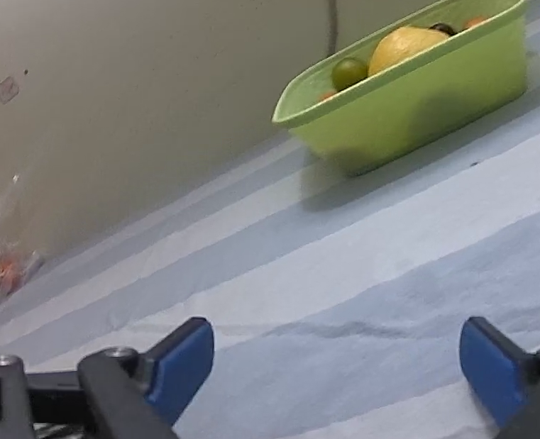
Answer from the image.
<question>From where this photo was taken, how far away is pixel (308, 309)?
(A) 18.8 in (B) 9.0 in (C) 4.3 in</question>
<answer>B</answer>
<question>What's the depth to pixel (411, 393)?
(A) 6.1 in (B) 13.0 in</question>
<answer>A</answer>
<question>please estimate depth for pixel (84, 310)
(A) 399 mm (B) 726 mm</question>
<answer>A</answer>
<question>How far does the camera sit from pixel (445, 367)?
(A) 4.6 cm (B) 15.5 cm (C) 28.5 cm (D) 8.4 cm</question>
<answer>B</answer>
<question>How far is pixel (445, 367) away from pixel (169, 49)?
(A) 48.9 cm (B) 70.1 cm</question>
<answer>A</answer>
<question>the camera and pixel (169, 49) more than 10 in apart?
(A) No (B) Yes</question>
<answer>B</answer>
